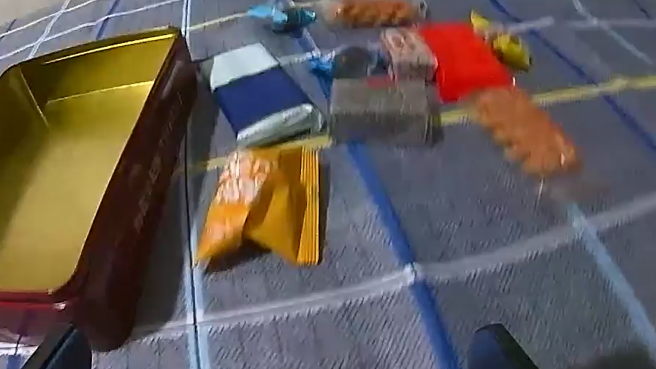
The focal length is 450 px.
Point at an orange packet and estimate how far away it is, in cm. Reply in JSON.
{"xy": [264, 200], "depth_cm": 21.7}
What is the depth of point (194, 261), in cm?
22.2
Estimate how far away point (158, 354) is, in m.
0.184
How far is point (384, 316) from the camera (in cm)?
18.9
